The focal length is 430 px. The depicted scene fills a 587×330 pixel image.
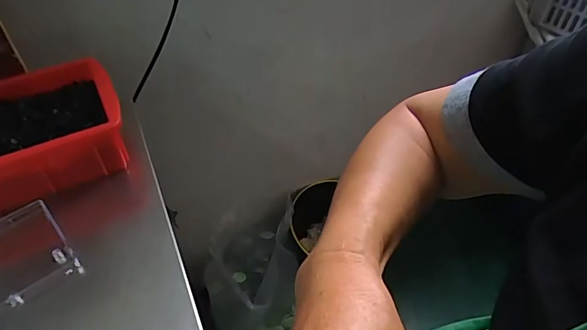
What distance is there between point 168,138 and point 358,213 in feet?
1.99

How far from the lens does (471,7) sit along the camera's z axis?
1048 millimetres

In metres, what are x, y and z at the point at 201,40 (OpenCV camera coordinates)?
(-0.140, -0.190, 0.639)

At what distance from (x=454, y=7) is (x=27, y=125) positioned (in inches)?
37.36

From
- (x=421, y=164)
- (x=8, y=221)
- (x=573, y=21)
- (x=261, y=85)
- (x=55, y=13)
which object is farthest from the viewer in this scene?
(x=573, y=21)

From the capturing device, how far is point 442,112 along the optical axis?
0.32 metres

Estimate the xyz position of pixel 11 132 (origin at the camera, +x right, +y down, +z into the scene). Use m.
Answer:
(-0.272, -0.031, 0.408)

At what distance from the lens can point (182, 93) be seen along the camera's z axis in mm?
711

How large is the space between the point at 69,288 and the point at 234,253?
2.036ft

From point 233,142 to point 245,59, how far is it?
203mm

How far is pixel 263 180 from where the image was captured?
3.078 ft

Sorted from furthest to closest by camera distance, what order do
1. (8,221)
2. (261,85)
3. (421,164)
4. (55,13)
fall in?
(261,85)
(55,13)
(8,221)
(421,164)

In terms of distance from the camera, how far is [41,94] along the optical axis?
43.6cm

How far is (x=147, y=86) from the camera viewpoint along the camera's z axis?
2.264 feet

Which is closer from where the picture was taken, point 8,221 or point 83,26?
point 8,221

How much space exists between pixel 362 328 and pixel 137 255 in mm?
240

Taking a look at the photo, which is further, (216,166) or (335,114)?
(335,114)

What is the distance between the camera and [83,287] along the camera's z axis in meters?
0.34

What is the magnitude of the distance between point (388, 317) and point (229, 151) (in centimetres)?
69.1

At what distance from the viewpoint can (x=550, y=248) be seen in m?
0.21

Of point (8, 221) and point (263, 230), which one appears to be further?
point (263, 230)

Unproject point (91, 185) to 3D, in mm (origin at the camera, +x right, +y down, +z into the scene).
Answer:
(-193, 19, 409)

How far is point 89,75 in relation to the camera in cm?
44.2
